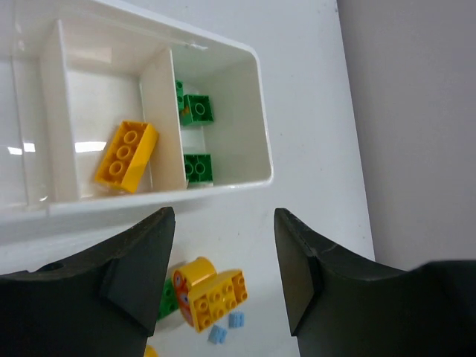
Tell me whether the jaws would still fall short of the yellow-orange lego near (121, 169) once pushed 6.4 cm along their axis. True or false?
true
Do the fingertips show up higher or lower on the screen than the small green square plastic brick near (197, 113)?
lower
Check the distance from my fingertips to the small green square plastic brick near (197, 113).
around 20.1 cm
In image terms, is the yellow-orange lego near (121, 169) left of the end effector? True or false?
true
